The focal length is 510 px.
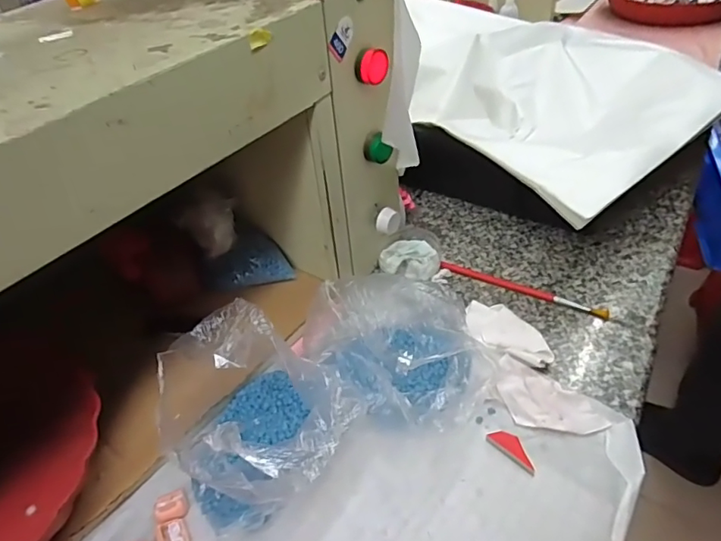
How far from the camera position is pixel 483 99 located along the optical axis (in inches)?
27.16

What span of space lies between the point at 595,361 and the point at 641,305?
0.309 ft

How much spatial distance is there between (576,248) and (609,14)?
81.7 cm

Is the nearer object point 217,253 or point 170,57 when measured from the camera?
point 170,57

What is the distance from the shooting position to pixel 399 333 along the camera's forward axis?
41.8 cm

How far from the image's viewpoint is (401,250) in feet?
1.85

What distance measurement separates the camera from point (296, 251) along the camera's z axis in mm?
536

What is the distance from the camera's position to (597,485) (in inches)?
14.75

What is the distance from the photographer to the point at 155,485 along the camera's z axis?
40.0cm

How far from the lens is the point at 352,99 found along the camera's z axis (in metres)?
0.43

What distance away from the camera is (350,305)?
443 mm

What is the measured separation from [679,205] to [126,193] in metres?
0.60

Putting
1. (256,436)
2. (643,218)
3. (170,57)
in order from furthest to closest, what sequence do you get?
1. (643,218)
2. (256,436)
3. (170,57)

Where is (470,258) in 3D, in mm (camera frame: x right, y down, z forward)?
(121, -14, 579)

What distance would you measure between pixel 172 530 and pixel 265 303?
0.783 feet

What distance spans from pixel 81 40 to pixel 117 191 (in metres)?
0.13

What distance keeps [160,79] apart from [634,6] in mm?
1130

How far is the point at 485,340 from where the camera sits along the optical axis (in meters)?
0.48

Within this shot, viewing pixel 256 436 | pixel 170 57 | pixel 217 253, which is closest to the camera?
pixel 170 57

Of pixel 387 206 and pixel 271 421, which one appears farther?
pixel 387 206

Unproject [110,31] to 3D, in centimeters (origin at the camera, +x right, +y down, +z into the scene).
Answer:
(-17.4, -16.6, 34.2)

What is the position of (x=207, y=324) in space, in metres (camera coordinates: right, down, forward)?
(-0.112, 0.039, 0.370)

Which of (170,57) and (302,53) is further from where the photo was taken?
(302,53)
